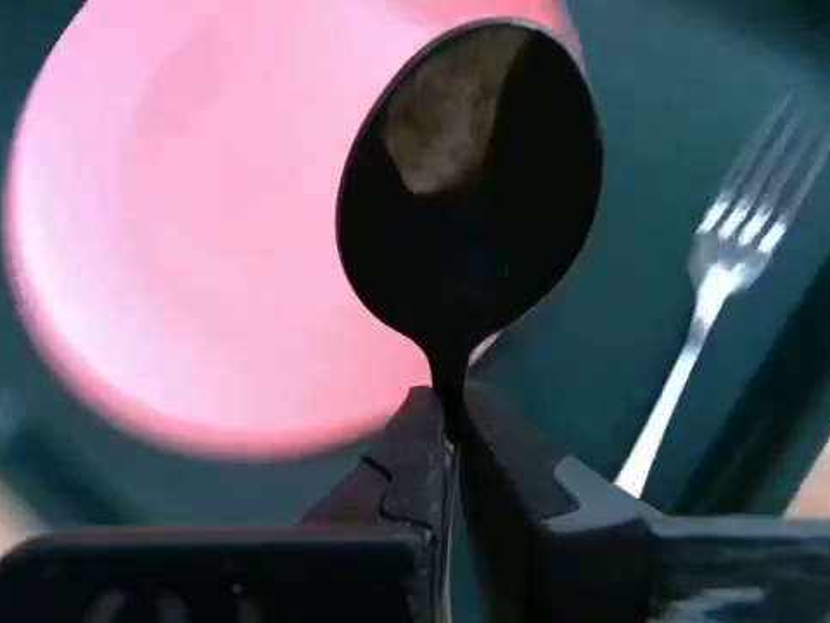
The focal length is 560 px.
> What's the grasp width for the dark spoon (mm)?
Close to 43 mm.
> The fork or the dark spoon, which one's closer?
The nearer one is the dark spoon.
